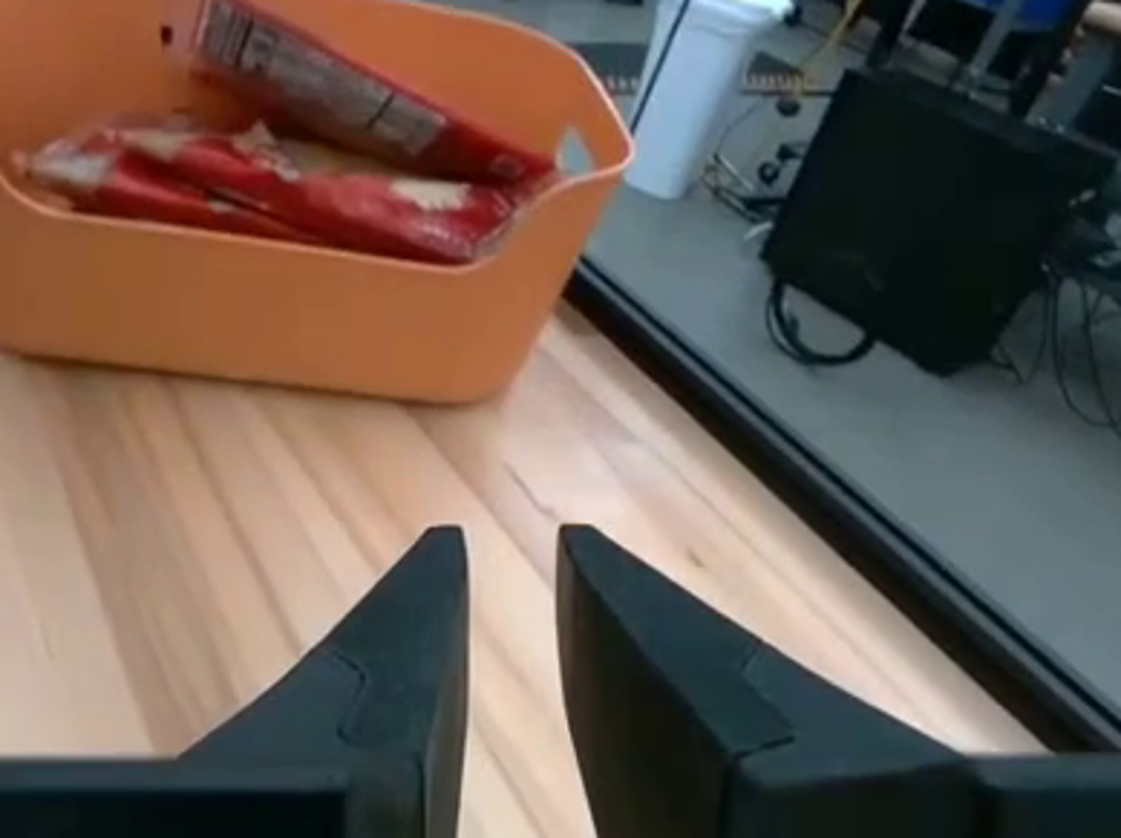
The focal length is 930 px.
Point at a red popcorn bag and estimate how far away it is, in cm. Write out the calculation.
Location: (260, 59)
Endpoints: (194, 24), (498, 183)
Span in the image = sqrt((498 - 194)^2 + (183 - 24)^2) = 343 px
Actual span ≈ 14.1 cm
Distance from the camera = focal length * actual span / span in the image = 930 * 14.1 / 343 = 38.2 cm
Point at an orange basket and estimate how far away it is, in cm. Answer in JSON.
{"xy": [145, 295], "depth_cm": 35.0}
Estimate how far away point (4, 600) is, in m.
0.284
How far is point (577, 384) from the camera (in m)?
0.447
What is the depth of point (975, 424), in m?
2.087
